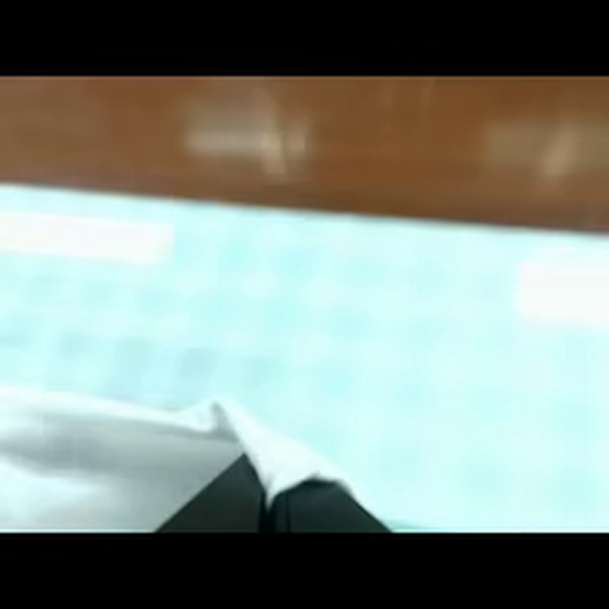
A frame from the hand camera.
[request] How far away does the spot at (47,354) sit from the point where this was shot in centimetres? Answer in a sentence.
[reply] I'd estimate 72.2 cm.
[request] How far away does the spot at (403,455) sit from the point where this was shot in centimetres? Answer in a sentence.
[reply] I'd estimate 61.1 cm.
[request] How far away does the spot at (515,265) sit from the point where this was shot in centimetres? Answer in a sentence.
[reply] I'd estimate 69.2 cm.
